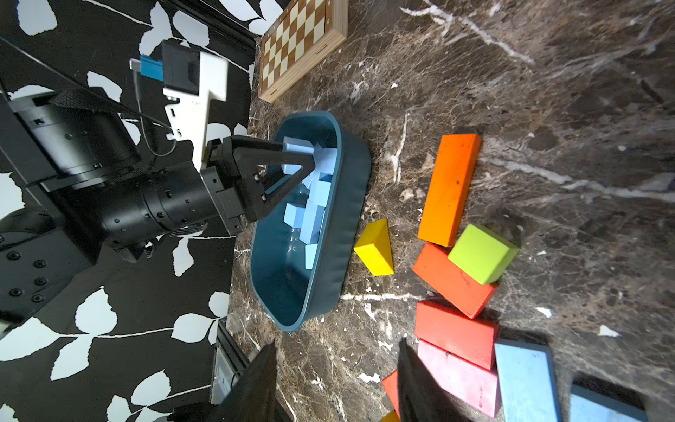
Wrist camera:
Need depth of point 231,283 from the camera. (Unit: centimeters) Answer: 61.2 cm, roughly.
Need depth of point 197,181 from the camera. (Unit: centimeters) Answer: 22.1 cm, roughly.
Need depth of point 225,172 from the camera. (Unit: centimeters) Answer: 21.4 cm, roughly.
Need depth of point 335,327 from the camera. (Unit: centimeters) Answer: 31.3 cm, roughly.
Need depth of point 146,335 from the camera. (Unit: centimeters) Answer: 55.7 cm, roughly.
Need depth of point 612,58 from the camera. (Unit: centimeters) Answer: 14.8 cm, roughly.
